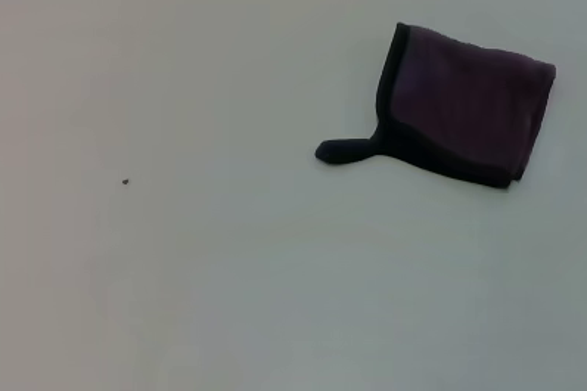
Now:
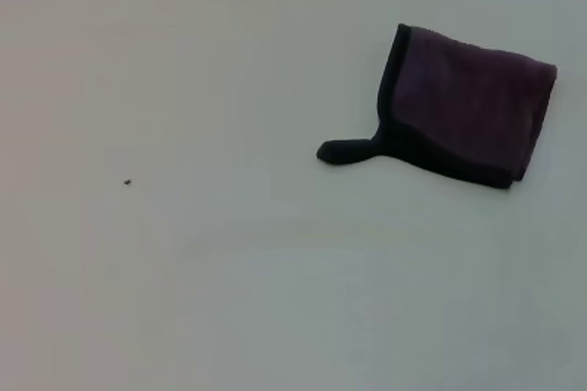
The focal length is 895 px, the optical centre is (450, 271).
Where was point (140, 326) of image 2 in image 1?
[137, 327]
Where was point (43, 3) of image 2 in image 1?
[40, 3]
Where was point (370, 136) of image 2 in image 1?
[369, 135]
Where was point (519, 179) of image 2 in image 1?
[518, 179]
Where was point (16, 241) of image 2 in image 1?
[13, 241]
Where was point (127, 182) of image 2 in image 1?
[123, 182]
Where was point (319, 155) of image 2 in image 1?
[317, 155]
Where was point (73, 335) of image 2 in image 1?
[69, 335]
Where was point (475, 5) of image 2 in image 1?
[474, 4]
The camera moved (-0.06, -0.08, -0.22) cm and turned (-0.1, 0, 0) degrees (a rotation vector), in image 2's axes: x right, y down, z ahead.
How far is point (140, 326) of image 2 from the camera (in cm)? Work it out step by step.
Same point in image 1: (137, 327)
Lens distortion: small
With the camera's turn undone = (137, 327) rotated by (0.1, 0, 0) degrees = (137, 325)
Parallax in x = 137 - 140 = -3 px, too small to triangulate
Estimated depth: about 53.1 cm
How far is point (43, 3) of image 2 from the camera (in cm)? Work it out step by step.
Same point in image 1: (40, 3)
Lens distortion: small
With the camera's turn undone = (40, 3) rotated by (0.1, 0, 0) degrees = (40, 1)
Parallax in x = 40 - 43 = -3 px, too small to triangulate
Estimated depth: about 65.6 cm
